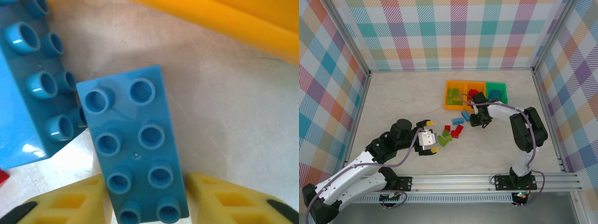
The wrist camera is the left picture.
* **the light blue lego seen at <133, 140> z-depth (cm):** 6.9
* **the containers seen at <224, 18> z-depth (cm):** 4.6
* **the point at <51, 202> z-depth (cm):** 6.3
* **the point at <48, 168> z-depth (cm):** 9.8
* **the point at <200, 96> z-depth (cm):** 8.3
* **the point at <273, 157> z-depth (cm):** 8.6
